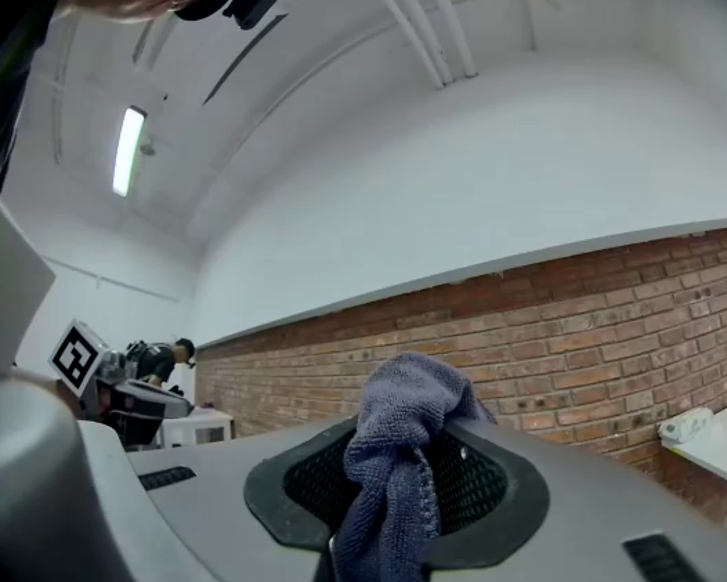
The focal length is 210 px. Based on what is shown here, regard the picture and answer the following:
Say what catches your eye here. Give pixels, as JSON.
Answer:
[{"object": "cloth", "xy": [393, 514]}]

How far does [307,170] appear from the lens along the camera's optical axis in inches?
53.45

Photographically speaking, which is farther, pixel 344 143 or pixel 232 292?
pixel 232 292

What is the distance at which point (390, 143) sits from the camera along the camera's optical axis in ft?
3.19

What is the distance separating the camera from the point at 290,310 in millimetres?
1064

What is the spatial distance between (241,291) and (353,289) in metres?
1.12

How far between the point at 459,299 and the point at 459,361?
23.0 cm

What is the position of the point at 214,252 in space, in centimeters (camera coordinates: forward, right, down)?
(228.1, -175.8, -48.0)

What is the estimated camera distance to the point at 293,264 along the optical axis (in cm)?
114.6

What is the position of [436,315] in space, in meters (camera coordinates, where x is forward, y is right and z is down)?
(0.762, 0.276, 0.093)

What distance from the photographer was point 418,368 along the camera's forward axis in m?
0.09

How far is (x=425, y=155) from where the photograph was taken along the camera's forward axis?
825 mm

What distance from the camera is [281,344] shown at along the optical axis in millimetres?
1301

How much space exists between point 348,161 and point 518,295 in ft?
3.60

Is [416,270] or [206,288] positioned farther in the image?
[206,288]

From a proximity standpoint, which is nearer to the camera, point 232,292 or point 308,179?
point 308,179

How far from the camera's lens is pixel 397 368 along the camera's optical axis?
0.306ft

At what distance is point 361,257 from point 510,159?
69.4cm
